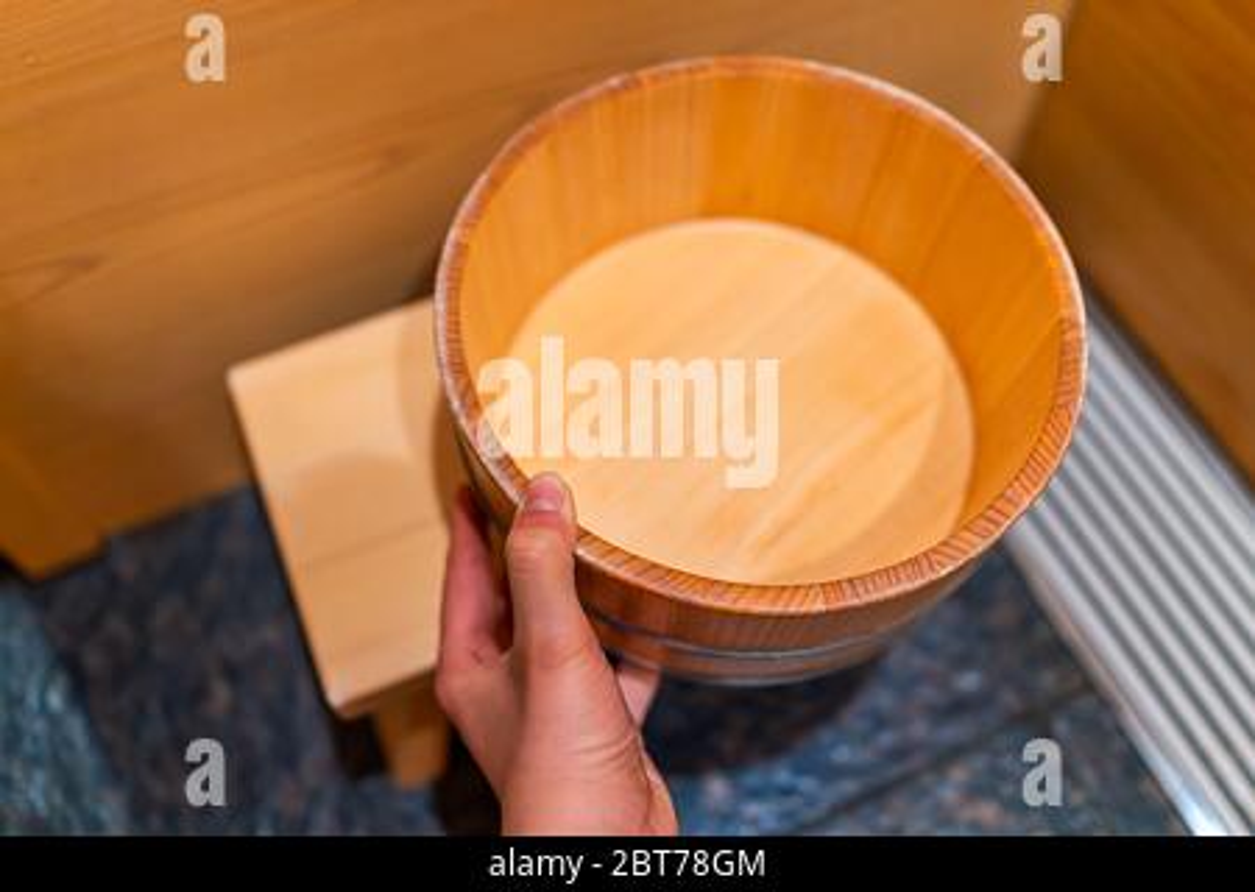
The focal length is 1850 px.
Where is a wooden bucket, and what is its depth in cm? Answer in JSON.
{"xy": [737, 299], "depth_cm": 65.8}
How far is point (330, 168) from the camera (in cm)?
63.5
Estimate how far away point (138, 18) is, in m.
0.554
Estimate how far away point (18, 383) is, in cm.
66.0
